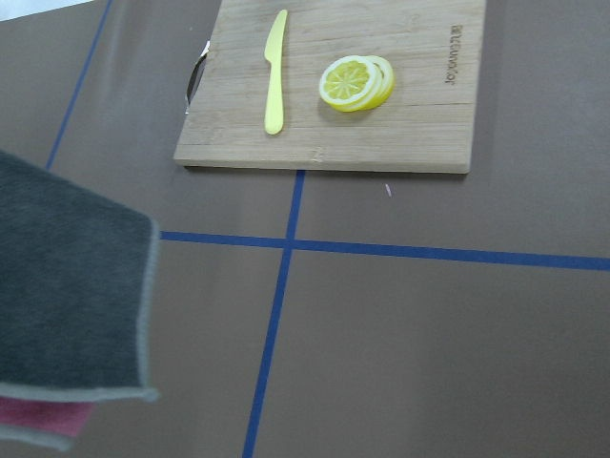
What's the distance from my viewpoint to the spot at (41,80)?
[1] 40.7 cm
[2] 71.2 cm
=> 2
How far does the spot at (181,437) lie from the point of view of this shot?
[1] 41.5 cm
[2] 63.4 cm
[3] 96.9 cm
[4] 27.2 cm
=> 1
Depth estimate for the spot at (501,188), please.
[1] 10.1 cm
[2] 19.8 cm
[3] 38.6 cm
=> 3
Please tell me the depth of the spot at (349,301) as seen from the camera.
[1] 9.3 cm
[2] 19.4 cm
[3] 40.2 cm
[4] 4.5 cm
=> 3
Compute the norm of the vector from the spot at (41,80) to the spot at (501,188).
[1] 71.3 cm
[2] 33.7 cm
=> 1
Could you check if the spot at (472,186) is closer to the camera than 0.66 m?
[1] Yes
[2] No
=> 1
